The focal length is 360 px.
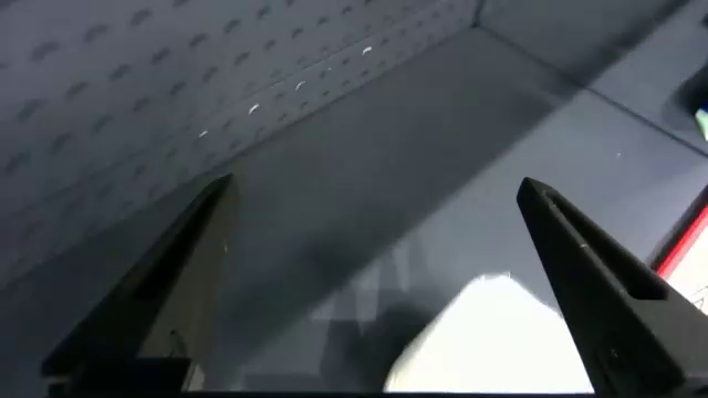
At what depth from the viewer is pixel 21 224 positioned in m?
0.255

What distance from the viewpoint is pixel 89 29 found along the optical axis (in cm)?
21.4

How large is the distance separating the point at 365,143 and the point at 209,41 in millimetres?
155

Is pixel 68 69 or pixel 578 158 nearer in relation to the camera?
pixel 68 69

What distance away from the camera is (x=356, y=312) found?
0.856ft

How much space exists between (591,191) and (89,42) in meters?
0.386

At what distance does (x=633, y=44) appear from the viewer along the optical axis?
1.418 ft

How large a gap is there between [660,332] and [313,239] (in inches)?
9.53

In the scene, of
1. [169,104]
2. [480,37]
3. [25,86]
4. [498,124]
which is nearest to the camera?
[25,86]

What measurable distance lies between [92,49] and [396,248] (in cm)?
24.3

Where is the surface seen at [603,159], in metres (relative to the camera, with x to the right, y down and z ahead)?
(0.231, -0.040, 0.329)

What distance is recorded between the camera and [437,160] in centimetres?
33.2

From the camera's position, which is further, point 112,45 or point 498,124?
point 498,124

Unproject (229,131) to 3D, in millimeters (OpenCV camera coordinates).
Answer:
(-107, -64, 320)

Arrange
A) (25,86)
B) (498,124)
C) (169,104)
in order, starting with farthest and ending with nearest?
(498,124), (169,104), (25,86)

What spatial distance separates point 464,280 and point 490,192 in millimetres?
85

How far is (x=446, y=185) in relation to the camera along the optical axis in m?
0.316

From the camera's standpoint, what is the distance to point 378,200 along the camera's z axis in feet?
1.019

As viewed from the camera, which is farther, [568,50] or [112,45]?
[568,50]

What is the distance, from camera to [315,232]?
29.6 cm

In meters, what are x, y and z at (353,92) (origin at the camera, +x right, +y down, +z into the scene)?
(0.002, -0.119, 0.387)

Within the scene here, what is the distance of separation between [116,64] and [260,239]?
0.507ft

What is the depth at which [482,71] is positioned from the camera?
40.4 centimetres
